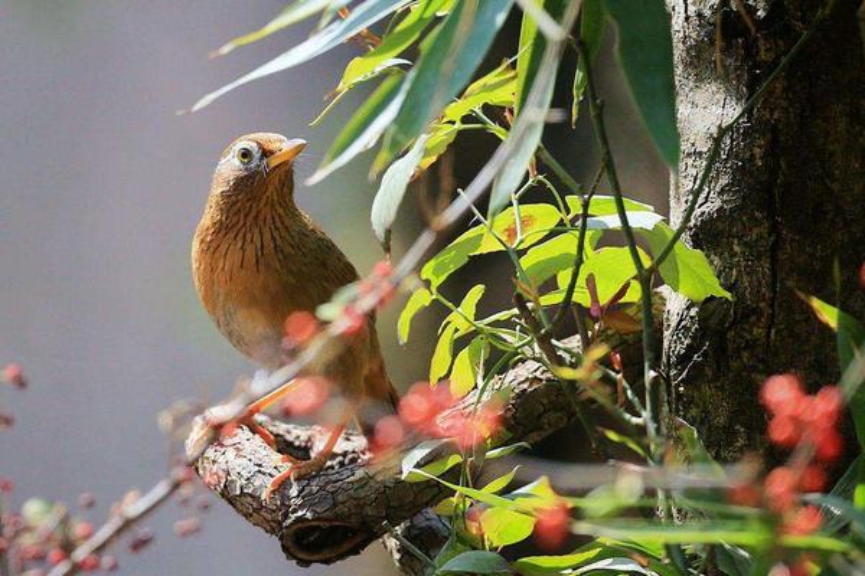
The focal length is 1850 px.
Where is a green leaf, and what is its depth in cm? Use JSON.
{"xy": [489, 242], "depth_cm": 84.9}
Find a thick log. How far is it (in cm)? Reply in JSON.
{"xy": [361, 481], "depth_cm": 101.9}
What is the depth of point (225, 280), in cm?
116.1
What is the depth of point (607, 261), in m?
0.847
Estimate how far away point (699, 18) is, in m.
0.843
